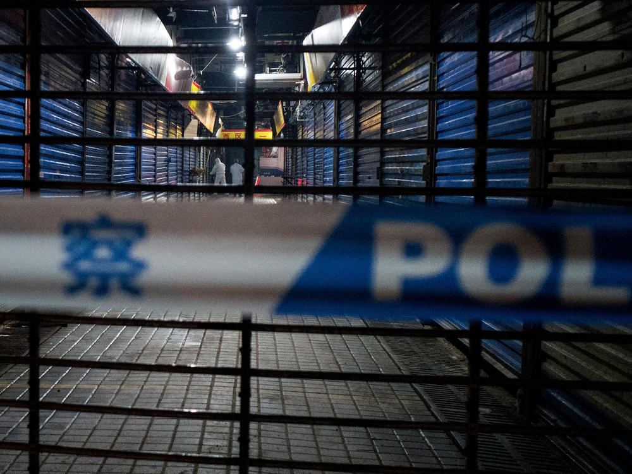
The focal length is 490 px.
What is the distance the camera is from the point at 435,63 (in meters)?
7.14

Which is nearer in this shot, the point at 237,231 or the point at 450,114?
the point at 237,231

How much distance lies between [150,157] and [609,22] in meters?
13.5

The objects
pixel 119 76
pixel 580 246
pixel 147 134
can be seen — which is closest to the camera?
pixel 580 246

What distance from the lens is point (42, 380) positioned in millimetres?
5238

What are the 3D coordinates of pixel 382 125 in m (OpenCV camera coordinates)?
(1.30, -2.20, 9.64)

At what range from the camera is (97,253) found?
2207 mm

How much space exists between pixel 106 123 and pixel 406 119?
6.87m

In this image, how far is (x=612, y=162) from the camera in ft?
11.9

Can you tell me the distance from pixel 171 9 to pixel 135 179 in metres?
4.86

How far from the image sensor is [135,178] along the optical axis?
13148mm

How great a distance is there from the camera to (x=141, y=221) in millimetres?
2252

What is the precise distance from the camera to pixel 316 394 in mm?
5082

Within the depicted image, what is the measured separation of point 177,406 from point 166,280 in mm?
2940

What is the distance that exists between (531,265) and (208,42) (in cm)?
1813

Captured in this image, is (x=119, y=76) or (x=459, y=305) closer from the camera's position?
(x=459, y=305)

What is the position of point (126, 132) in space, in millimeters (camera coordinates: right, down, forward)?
(-4876, -2686, 12570)

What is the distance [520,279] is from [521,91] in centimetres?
99

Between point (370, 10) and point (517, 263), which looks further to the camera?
point (370, 10)

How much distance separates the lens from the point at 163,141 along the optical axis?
8.32 ft

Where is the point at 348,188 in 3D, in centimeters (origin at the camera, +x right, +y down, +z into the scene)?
(17, -25, 249)

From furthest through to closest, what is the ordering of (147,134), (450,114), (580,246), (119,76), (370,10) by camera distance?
(147,134), (119,76), (370,10), (450,114), (580,246)

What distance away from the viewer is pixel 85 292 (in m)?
2.21
